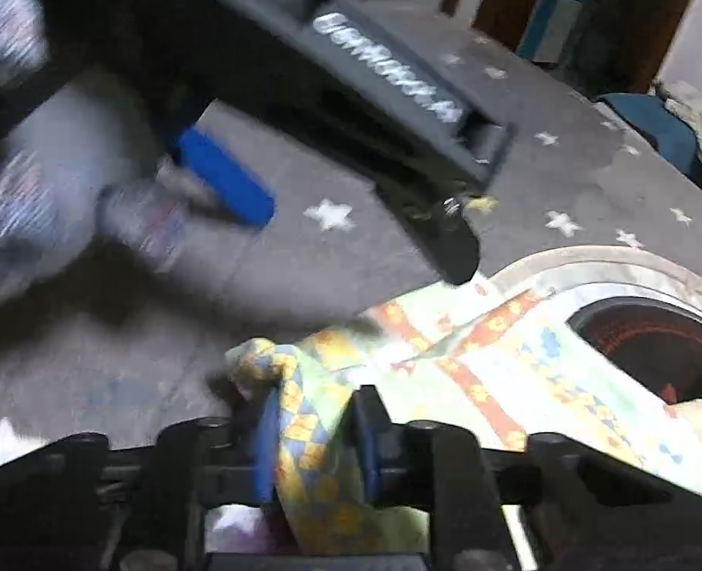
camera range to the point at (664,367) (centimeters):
27.6
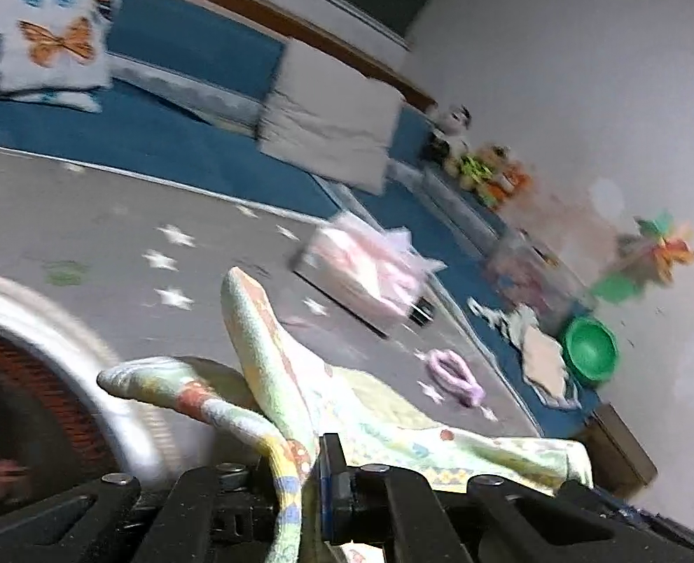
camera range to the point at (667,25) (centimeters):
175.2
